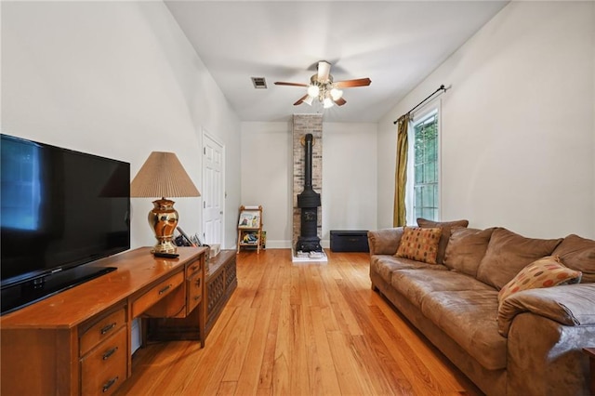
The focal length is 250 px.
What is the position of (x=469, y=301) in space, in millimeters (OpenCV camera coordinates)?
(1143, 691, 1656)

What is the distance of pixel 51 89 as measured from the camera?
1251 millimetres

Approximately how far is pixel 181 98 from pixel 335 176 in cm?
390

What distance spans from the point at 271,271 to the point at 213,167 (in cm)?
185

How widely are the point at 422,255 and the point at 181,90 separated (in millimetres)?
3146

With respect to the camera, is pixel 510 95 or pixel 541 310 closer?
pixel 541 310

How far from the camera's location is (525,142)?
210 centimetres

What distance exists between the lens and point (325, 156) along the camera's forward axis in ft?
19.2

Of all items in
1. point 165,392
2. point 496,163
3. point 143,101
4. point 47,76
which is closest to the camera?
point 47,76

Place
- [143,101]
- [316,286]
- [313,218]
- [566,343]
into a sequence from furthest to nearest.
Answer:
[313,218] → [316,286] → [143,101] → [566,343]

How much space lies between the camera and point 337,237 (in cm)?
539

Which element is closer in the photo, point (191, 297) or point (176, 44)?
point (191, 297)

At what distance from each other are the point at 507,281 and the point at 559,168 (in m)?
0.91

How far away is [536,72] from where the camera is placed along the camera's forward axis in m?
1.99

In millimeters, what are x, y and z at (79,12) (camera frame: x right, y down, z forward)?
(-1232, -1048, 1404)

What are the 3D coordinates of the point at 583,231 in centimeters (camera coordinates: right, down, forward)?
(194, 23, 169)

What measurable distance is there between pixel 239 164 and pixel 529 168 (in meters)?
4.81

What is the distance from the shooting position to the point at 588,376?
1.05m

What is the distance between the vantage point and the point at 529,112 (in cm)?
206

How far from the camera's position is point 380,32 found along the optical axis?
2641 mm

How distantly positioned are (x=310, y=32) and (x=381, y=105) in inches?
103

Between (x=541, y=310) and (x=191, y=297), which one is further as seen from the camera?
(x=191, y=297)

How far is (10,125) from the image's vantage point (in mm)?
1067
